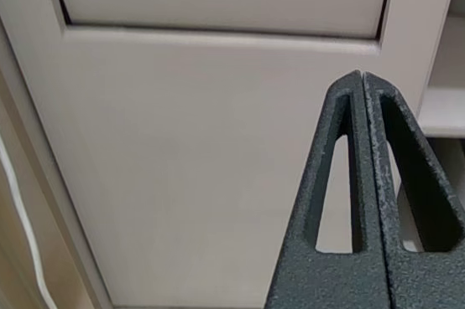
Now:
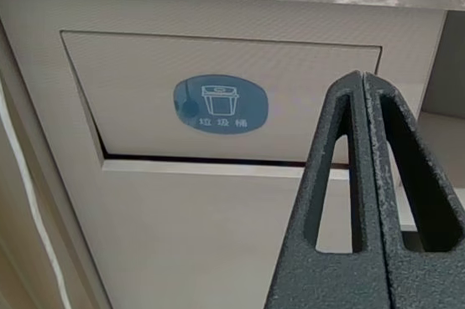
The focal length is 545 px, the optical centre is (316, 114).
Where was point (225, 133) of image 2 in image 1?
out of view
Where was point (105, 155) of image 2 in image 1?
[66, 20]
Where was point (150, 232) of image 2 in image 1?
[129, 137]
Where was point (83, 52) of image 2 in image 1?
out of view
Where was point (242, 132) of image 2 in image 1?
out of view
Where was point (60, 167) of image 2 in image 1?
[11, 36]
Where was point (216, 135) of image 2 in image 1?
out of view
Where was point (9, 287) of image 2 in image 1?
out of view
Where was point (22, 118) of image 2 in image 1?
out of view
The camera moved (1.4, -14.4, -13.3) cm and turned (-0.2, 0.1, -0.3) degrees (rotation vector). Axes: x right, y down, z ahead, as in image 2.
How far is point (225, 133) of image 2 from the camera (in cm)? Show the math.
Match in image 1: out of view, so can't triangulate
Estimated depth ≈ 63.9 cm
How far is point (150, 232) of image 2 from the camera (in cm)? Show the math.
Match in image 1: (129, 137)
Lens distortion: small
Without the rotation = (129, 137) rotated by (0.2, -0.1, 0.3) degrees = (128, 134)
Parallax in y = 134 - 232 = -98 px
Pixels from centre = 134 - 114 = 20 px
Depth = (focal length * move down - pixels from centre * move ahead) / parallax = (545 * (-14.4) - 20 * (-13.3)) / (-98) = (-7848 - (-266)) / (-98) = -7582 / (-98) = 77.4 cm
